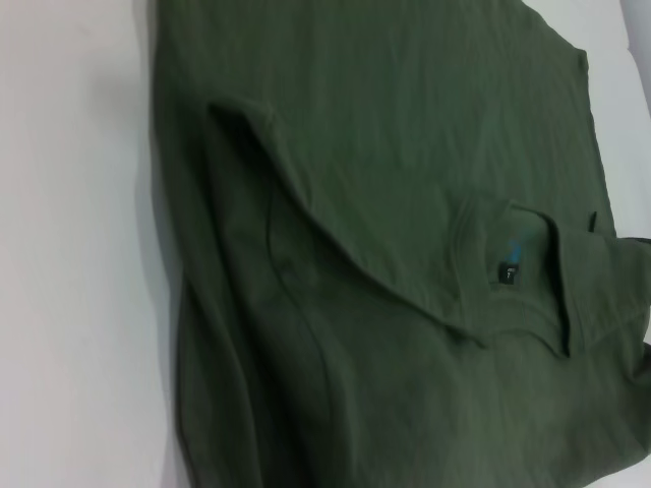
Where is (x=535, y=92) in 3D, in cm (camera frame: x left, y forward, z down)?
(-18.2, 52.3, -13.1)

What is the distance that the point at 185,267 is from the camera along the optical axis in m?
0.22

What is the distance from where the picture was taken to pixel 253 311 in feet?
0.76

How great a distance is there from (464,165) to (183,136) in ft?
0.71

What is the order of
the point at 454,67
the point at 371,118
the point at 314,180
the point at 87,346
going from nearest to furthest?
the point at 87,346
the point at 314,180
the point at 371,118
the point at 454,67

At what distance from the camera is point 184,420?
21.1 centimetres

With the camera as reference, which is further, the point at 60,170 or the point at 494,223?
the point at 494,223

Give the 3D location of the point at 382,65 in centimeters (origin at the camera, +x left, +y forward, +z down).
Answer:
(-3.7, 35.5, -10.5)

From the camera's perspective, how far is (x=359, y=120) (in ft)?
1.06

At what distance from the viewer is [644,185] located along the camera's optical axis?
73.7cm

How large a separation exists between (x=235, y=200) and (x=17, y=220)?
77 millimetres

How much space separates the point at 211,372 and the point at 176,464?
3.2cm

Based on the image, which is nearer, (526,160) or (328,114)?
(328,114)

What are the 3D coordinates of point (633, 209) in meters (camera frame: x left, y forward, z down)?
(-0.339, 0.675, -0.042)

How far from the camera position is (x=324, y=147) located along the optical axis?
0.29 meters

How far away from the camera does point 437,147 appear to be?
1.236 feet

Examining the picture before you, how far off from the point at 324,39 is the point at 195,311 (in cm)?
16.9

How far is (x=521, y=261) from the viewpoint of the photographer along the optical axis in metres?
0.42

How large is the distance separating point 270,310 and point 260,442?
0.157 ft

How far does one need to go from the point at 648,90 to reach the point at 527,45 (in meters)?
0.43

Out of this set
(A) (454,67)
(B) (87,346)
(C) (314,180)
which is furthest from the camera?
(A) (454,67)

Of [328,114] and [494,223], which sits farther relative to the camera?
[494,223]

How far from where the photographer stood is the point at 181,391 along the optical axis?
21.3cm
